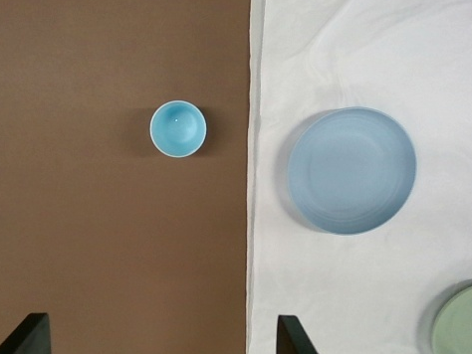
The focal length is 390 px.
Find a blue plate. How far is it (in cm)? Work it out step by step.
Location: (353, 169)
Edges: (276, 171), (415, 171)
Size in pixels = 415 - 276 = 139 px
Real size ~ 21.2 cm
Depth = focal length * real size / size in pixels = 390 * 21.2 / 139 = 59.5 cm
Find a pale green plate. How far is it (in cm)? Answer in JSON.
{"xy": [469, 332], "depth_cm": 65.2}
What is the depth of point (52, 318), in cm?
67.1
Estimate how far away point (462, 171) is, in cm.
60.6
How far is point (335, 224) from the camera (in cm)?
61.3
